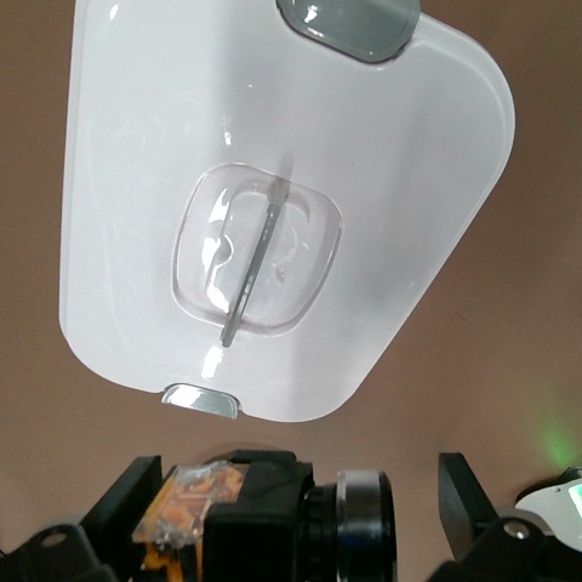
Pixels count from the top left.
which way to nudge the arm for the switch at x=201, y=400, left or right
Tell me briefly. To line up with the switch at x=201, y=400, the gripper must shift left.
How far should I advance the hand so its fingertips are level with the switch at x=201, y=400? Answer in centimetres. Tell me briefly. Along the tool axis, the switch at x=201, y=400 sits beyond the tool tip by 22.0 centimeters.
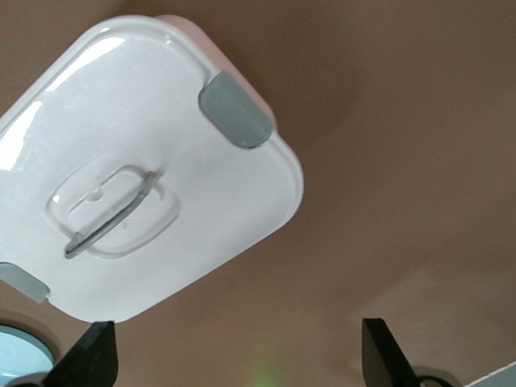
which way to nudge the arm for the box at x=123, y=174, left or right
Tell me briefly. To line up with the box at x=123, y=174, the gripper must shift left.
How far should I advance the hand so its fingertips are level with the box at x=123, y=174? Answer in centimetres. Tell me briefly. Along the tool axis, the box at x=123, y=174 sits beyond the tool tip by 21.5 centimeters.
